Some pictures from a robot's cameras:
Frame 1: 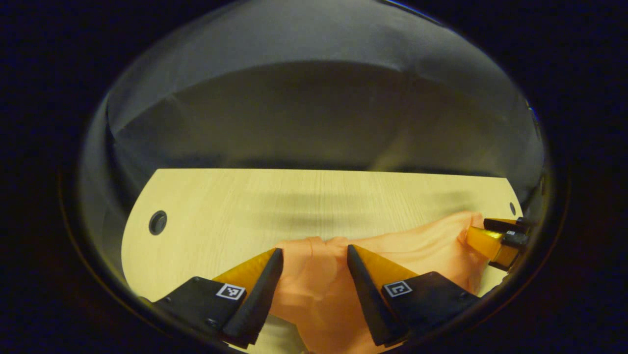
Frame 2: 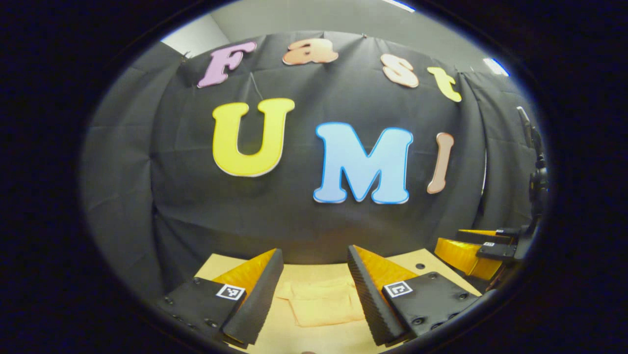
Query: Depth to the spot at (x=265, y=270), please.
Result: 99 mm
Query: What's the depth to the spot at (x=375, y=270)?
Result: 92 mm
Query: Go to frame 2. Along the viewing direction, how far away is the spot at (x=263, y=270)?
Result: 99 mm
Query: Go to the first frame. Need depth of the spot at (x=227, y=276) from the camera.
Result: 83 mm
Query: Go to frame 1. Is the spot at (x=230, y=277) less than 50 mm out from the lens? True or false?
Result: False
